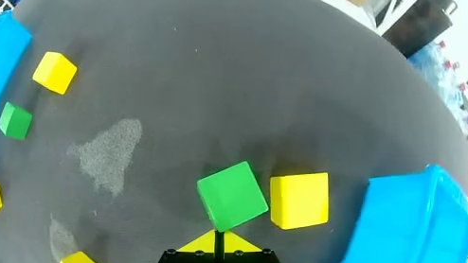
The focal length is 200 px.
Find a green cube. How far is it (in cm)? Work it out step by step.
Location: (232, 197)
Opposite edges: (205, 208), (257, 184)
Apparent span = sqrt((257 - 205)^2 + (208 - 184)^2) = 57 px
True span: about 2.9 cm
Distance = focal length * true span / apparent span = 200 * 2.9 / 57 = 10.2 cm
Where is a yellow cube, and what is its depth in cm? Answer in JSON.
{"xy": [299, 195], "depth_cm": 10.3}
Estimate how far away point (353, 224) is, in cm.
13.1
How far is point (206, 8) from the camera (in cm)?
14.7
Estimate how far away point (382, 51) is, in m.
0.150
